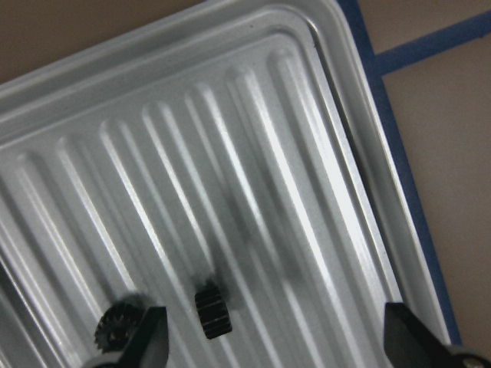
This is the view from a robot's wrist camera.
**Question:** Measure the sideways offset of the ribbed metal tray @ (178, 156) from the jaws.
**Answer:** Left: 0.043 m

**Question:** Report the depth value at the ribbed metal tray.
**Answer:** 0.165 m

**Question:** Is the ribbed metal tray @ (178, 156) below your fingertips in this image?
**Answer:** No

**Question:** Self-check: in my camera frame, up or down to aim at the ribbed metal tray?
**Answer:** Up

